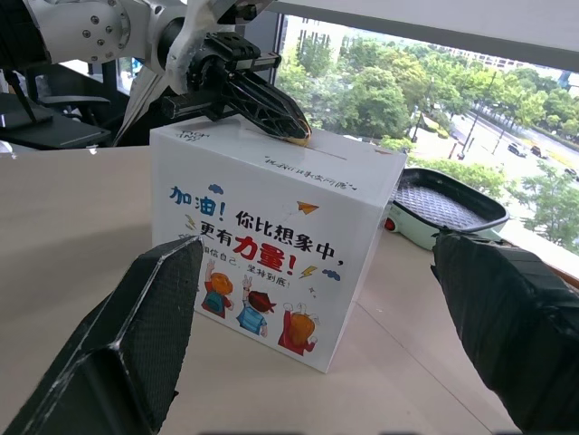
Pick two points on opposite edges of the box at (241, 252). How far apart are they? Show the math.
Real size ≈ 15.7 cm
Endpoints: (218, 321), (280, 141)
Size in pixels = √((280 - 218)² + (321 - 141)²) = 190 px
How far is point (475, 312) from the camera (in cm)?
8.0
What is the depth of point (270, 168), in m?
0.23
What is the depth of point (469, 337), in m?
0.08
